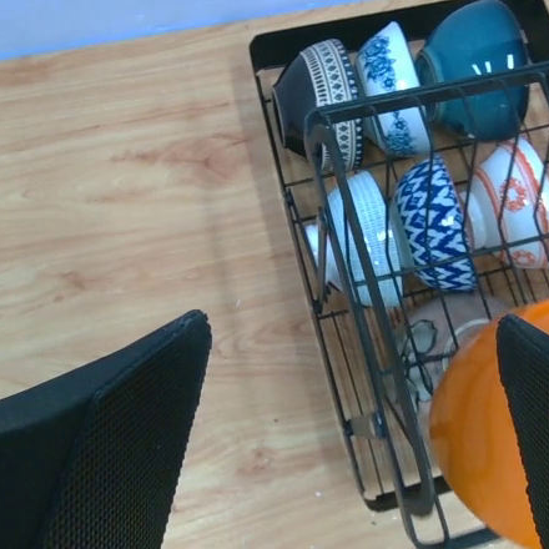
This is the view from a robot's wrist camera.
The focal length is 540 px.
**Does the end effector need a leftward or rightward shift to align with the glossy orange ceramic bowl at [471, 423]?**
Right.

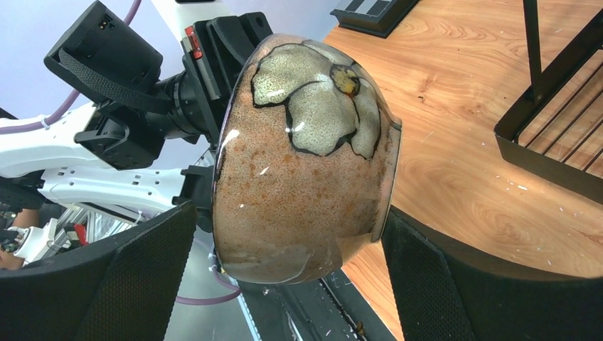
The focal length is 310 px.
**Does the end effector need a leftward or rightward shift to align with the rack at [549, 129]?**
Right.

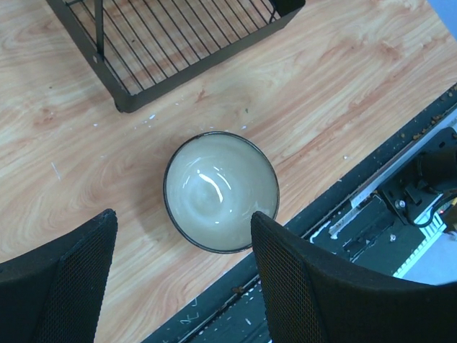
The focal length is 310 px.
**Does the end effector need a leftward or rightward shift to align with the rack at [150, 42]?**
Left.

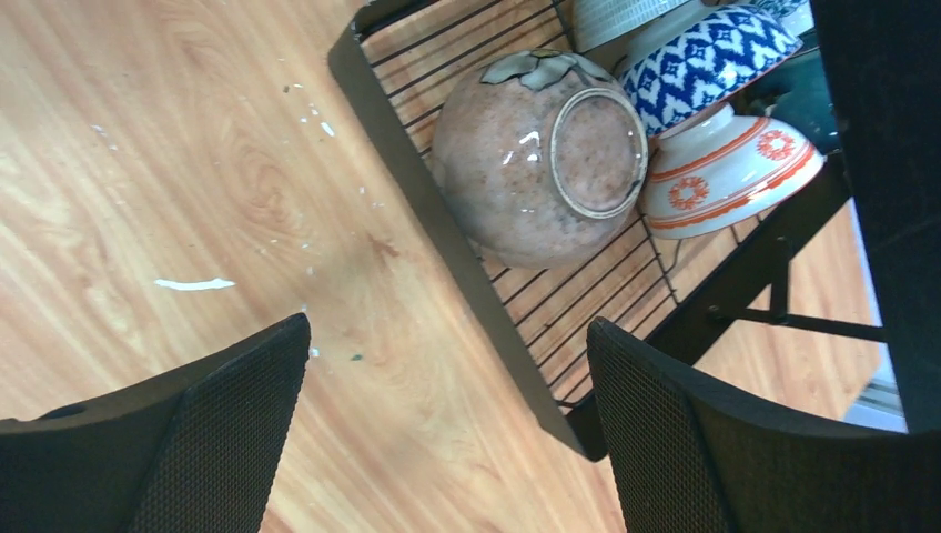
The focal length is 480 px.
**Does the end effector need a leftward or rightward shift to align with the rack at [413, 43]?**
Left.

